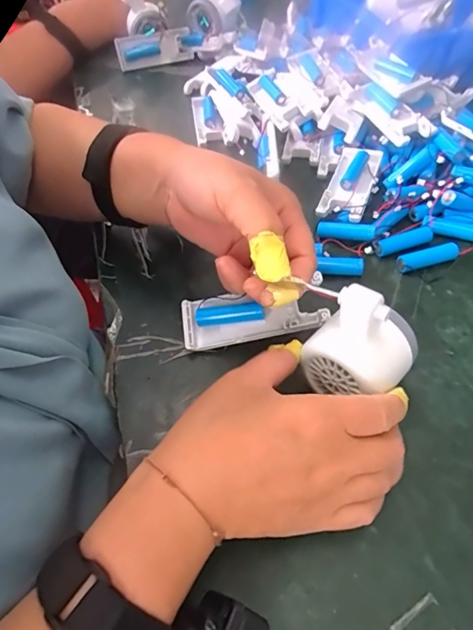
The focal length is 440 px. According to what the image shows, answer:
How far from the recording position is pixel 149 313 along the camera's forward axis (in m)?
0.356

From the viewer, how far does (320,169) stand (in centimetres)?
44.7

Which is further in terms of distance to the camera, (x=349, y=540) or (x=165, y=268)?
(x=165, y=268)

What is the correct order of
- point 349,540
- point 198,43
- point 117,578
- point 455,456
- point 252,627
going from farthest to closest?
1. point 198,43
2. point 455,456
3. point 349,540
4. point 252,627
5. point 117,578

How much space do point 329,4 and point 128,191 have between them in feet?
1.505

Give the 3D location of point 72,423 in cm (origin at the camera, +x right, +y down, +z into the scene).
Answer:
(-10.5, 7.0, 28.2)

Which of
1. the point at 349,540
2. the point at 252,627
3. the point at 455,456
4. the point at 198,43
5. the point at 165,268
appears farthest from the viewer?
the point at 198,43

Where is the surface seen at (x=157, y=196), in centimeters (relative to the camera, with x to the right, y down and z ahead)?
(-5.5, -8.3, 30.7)

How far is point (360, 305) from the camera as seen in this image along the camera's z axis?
0.843 ft

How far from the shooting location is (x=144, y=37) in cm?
60.9

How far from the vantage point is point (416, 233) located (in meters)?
0.384

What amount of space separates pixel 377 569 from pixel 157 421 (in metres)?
0.158

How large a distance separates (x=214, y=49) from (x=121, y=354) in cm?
49.5

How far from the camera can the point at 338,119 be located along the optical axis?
1.483 ft

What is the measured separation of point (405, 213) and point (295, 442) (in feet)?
0.912

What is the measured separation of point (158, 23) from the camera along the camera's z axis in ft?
2.000

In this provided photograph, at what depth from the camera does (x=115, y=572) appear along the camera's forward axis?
0.183m

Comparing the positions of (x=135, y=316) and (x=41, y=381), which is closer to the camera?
(x=41, y=381)

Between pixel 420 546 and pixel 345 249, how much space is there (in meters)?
0.230

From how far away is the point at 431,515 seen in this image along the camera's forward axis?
25.5 cm

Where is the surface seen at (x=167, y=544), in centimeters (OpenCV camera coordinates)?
(-3.1, 10.2, 19.4)

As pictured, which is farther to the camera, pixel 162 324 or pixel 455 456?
pixel 162 324

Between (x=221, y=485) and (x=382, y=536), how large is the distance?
4.37 inches
